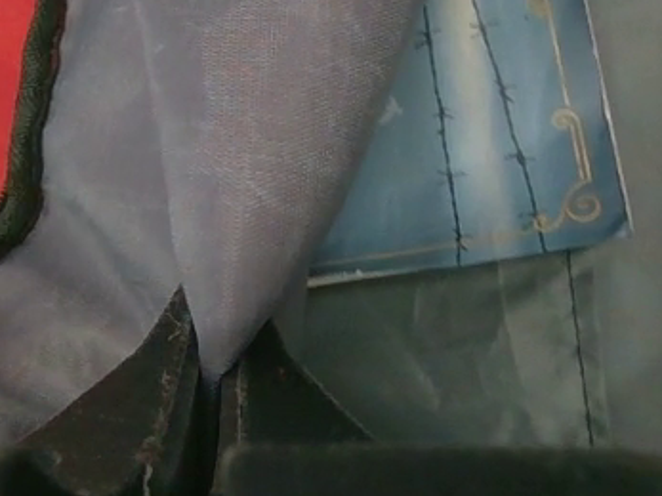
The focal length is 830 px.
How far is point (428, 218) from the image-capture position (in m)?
0.261

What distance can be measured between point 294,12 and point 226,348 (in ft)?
0.160

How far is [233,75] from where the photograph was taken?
11.5 cm

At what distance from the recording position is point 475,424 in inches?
10.43

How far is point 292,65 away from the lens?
115 millimetres

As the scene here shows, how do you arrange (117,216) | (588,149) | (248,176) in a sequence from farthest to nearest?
(588,149) → (117,216) → (248,176)

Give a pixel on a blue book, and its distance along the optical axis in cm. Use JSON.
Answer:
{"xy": [487, 92], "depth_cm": 25.4}

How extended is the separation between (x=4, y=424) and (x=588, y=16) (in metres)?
0.203

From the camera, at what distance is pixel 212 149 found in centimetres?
11.2

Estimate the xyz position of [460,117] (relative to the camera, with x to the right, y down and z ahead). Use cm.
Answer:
(3.9, -4.0, 25.6)

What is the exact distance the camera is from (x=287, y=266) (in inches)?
4.25

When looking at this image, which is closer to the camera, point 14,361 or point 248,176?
point 248,176

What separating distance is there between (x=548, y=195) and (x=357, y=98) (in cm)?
15.2

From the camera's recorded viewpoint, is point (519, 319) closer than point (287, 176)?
No

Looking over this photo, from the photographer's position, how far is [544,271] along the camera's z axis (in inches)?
10.28

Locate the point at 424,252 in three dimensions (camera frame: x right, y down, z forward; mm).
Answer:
(29, 1, 263)

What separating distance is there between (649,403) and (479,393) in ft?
0.161

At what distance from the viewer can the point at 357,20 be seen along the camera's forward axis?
11.8 cm
